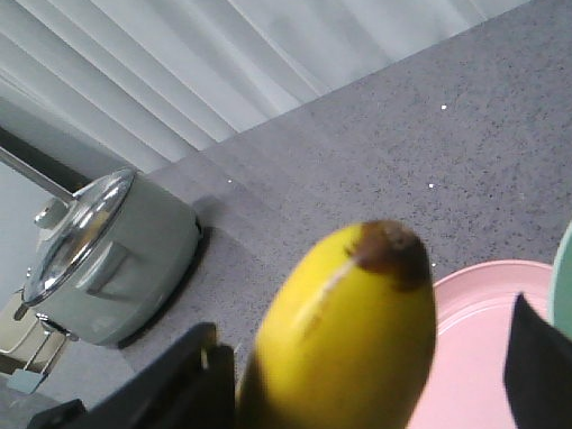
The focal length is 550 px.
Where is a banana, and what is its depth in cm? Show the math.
Pixel: (335, 376)
Endpoints: (257, 338), (421, 392)
Span in pixels = sqrt((421 - 257)^2 + (392 - 338)^2) = 173 px
Actual span ≈ 3.4 cm
Distance from the camera = focal length * actual span / span in pixels = 550 * 3.4 / 173 = 10.8 cm
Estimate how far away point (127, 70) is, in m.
1.037
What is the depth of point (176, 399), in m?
0.087
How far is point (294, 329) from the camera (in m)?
0.100
